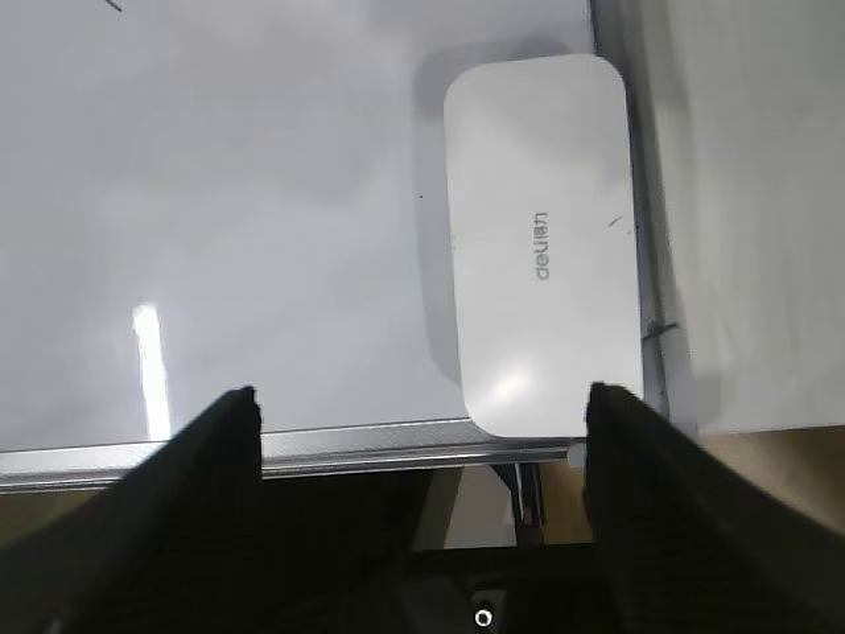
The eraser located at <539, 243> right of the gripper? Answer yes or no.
Yes

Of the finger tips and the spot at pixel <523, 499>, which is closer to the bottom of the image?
The spot at pixel <523, 499>

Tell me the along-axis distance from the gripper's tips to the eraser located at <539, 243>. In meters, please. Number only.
0.115

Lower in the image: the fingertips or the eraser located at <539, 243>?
The fingertips

